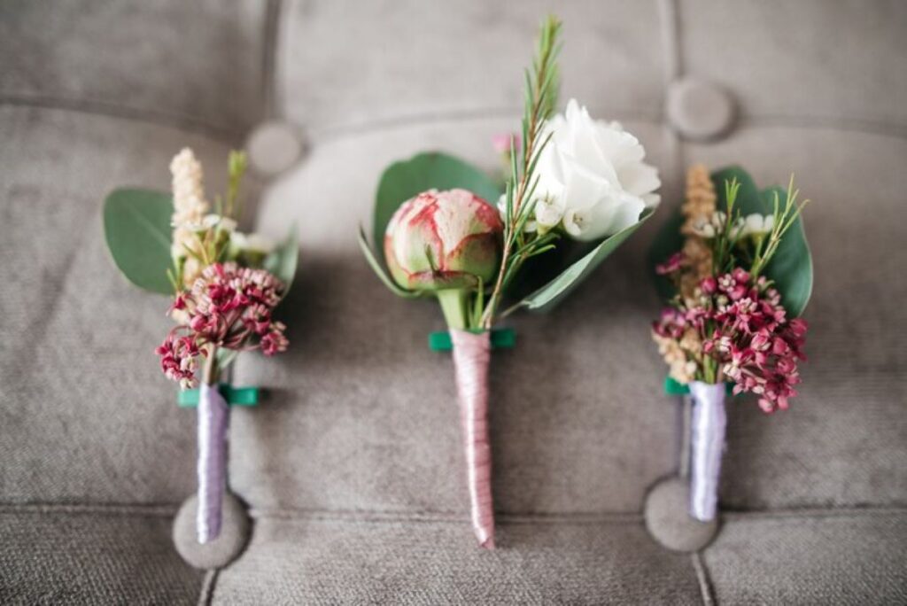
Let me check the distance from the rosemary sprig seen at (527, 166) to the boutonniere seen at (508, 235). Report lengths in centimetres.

About 1.7cm apart.

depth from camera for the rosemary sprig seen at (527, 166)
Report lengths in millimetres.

Maybe 172mm.

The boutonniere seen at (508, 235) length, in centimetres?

Looks like 13.3cm.

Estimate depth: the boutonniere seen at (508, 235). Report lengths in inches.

7.0in from the camera.

